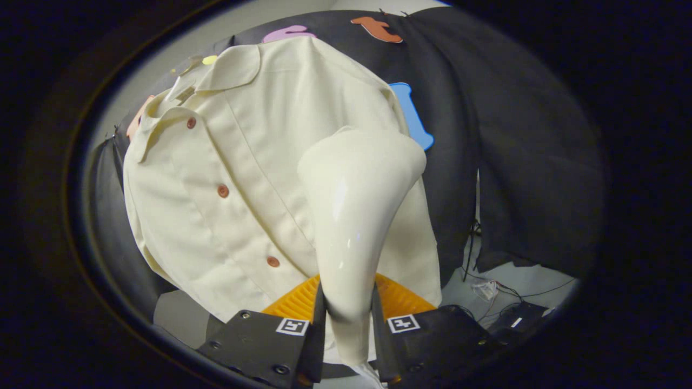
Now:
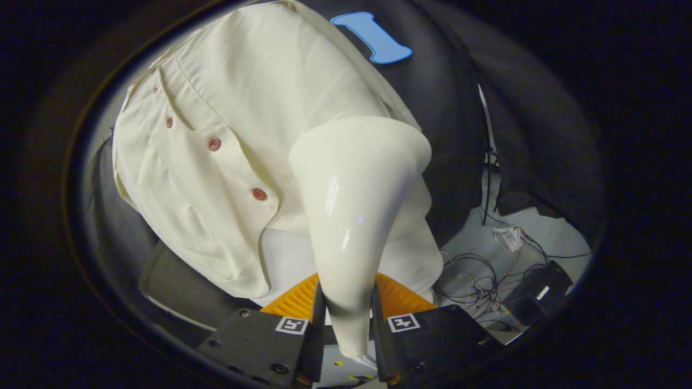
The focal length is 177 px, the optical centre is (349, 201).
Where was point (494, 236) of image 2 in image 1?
[473, 290]
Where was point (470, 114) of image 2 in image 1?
[465, 195]
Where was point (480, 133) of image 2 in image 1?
[470, 209]
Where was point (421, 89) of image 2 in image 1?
[431, 177]
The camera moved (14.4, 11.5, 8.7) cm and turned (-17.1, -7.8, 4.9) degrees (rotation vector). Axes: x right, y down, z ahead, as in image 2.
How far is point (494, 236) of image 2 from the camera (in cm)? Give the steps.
Same point in image 1: (473, 290)
Lens distortion: too large to triangulate
Estimated depth: about 77.4 cm
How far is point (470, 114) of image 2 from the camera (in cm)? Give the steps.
Same point in image 1: (465, 195)
Lens distortion: too large to triangulate
Estimated depth: about 49.8 cm
